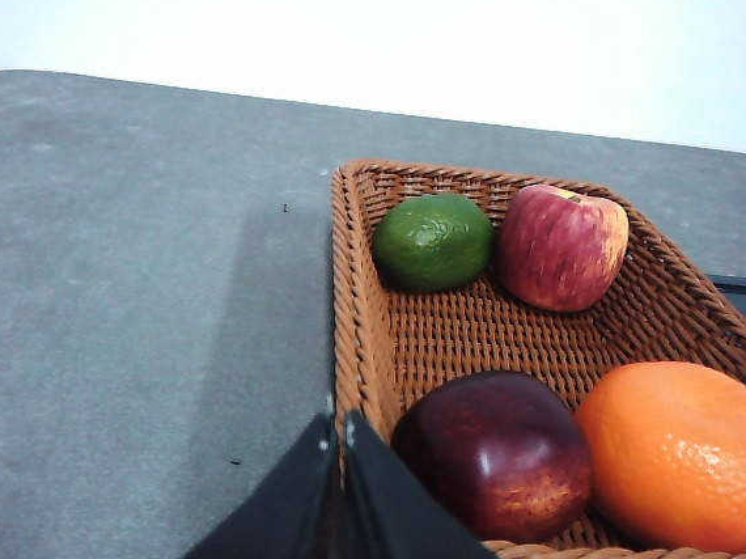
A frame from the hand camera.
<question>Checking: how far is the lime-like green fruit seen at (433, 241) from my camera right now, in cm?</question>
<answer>about 33.3 centimetres</answer>
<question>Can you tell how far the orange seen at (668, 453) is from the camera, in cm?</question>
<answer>about 20.3 centimetres</answer>
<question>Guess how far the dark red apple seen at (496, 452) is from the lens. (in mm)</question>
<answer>about 190 millimetres</answer>
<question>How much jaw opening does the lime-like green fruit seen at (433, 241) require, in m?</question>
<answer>about 0.071 metres</answer>
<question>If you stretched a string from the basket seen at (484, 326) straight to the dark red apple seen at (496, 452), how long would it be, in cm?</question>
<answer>about 16.1 centimetres</answer>
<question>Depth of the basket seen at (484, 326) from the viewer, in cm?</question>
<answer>about 34.4 centimetres</answer>
